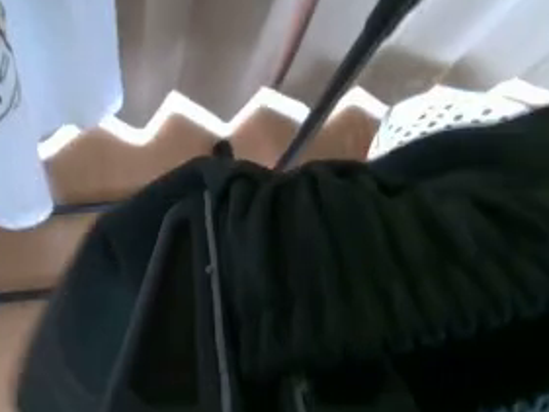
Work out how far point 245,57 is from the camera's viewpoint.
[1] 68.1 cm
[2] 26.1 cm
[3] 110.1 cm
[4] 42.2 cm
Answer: 3
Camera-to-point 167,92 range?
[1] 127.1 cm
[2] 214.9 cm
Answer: 1
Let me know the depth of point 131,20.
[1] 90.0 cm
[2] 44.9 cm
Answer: 1
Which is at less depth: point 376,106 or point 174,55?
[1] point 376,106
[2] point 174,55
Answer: 2
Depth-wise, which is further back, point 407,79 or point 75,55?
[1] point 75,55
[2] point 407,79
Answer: 2
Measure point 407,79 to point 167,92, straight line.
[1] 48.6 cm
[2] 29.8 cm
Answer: 1
